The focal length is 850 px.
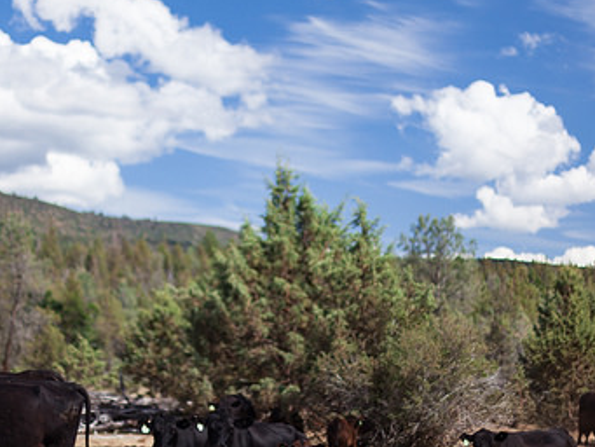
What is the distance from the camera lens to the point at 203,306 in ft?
99.7

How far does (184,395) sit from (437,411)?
1013cm

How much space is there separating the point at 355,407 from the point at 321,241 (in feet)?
23.1

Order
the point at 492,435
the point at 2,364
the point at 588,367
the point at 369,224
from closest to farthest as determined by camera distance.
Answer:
the point at 492,435
the point at 369,224
the point at 588,367
the point at 2,364

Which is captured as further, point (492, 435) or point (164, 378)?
point (164, 378)

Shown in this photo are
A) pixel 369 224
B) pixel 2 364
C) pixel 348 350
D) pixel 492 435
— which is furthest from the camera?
pixel 2 364

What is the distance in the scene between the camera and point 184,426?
557 inches

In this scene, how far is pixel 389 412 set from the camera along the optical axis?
24630 mm

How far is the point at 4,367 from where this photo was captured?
202ft

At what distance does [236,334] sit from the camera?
95.4 feet

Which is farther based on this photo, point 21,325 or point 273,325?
point 21,325

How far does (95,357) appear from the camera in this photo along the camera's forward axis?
54.2 meters

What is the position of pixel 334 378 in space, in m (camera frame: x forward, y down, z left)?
(26.45, 4.80, -1.13)

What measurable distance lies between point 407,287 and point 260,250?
6275 millimetres

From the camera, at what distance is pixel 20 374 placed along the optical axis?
15529 mm

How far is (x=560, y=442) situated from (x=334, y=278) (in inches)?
540

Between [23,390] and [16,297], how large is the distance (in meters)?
59.2

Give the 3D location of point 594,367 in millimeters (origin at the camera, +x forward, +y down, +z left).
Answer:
(38116, 6367, -13061)

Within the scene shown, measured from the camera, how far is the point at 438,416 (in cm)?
2415

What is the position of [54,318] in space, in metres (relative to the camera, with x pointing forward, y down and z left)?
(75.09, 8.50, 21.63)

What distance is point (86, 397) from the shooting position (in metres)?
13.3

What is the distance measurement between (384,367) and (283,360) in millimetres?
4774
